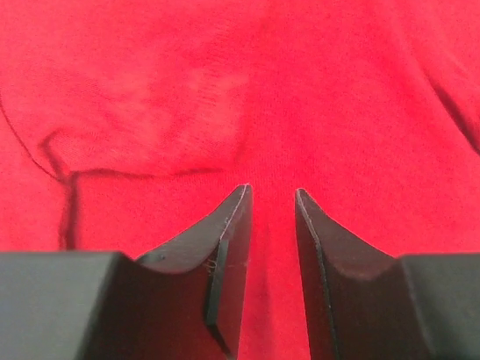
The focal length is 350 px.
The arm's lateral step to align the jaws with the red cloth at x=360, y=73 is 5cm right.
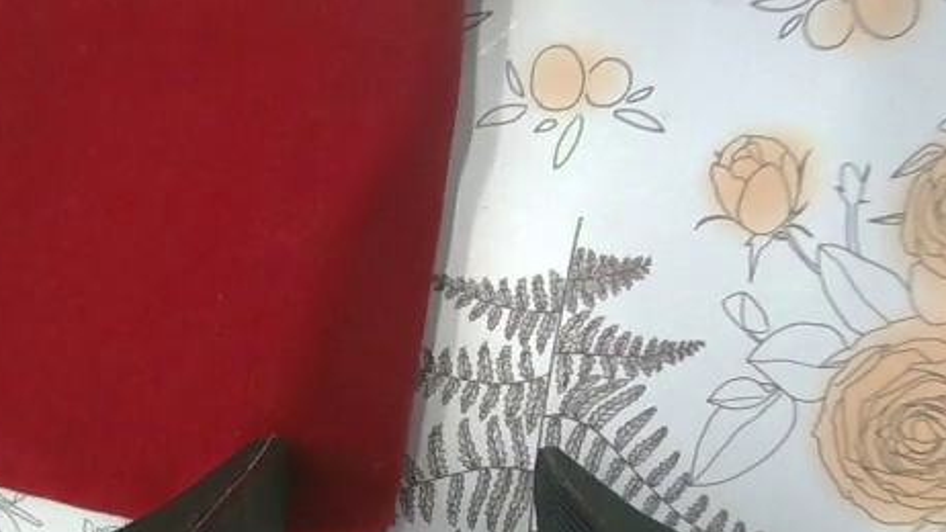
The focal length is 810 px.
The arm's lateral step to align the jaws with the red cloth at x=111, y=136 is 6cm left.
